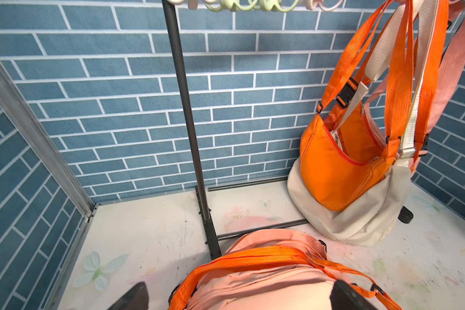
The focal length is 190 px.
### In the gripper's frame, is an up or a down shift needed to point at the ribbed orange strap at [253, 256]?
Move the gripper down.

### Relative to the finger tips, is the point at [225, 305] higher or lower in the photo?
In the photo, the point at [225, 305] appears lower than the finger tips.

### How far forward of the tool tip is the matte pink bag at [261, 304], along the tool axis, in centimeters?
10.0 centimeters ahead.

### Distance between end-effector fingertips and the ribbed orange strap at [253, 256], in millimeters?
approx 282 millimeters

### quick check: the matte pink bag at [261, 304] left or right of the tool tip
right

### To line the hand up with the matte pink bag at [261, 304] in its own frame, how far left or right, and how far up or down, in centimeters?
Move 3.2 centimeters to the right and 18.7 centimeters down.

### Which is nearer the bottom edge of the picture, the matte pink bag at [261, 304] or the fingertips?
The matte pink bag at [261, 304] is nearer the bottom of the picture than the fingertips.

